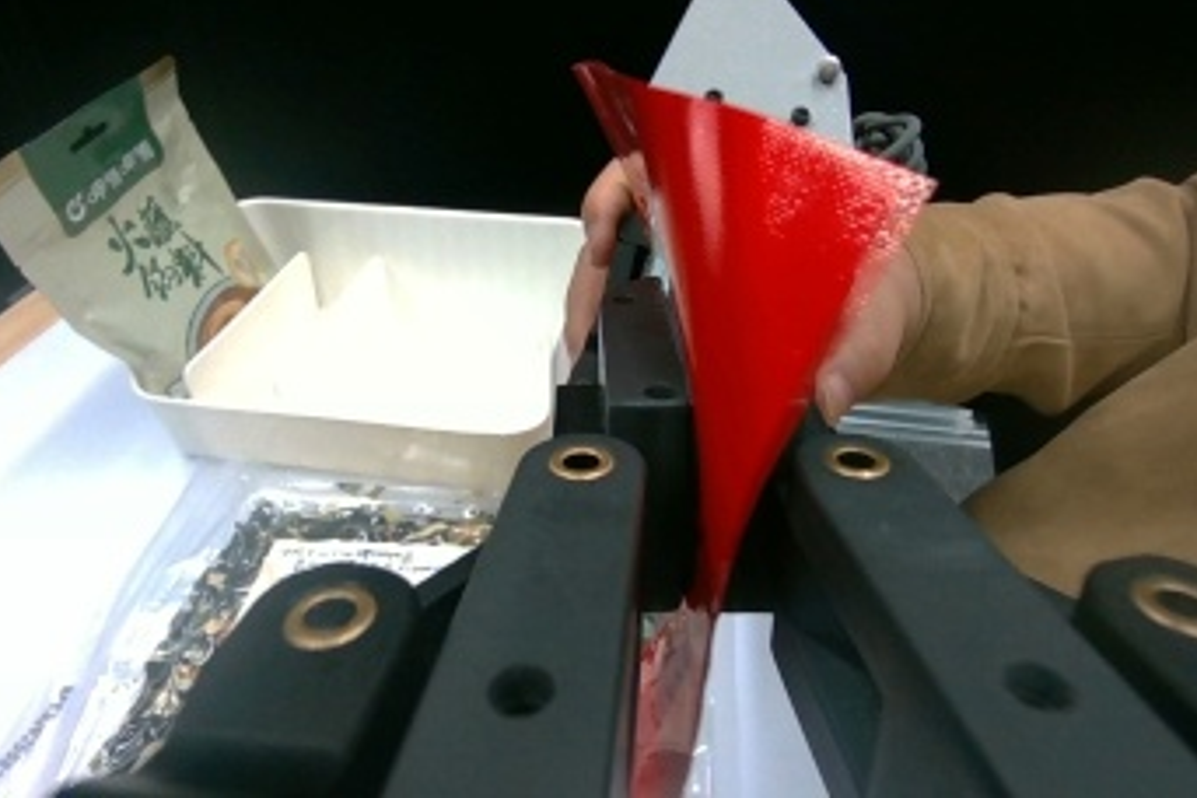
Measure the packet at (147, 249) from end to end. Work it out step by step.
Physical span ≈ 12.2 cm
Endpoints: (64, 119), (205, 340)
Span in pixels = √((205 - 64)² + (340 - 119)²) = 262 px
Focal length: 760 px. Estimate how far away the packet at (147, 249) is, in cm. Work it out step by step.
Distance from the camera = focal length × physical span / span in pixels = 760 × 12.2 / 262 = 35.4 cm
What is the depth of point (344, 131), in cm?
73.8
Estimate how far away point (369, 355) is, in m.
0.45
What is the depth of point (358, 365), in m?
0.44
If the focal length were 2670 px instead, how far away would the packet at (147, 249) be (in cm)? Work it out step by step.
Distance from the camera = focal length × physical span / span in pixels = 2670 × 12.2 / 262 = 124.3 cm
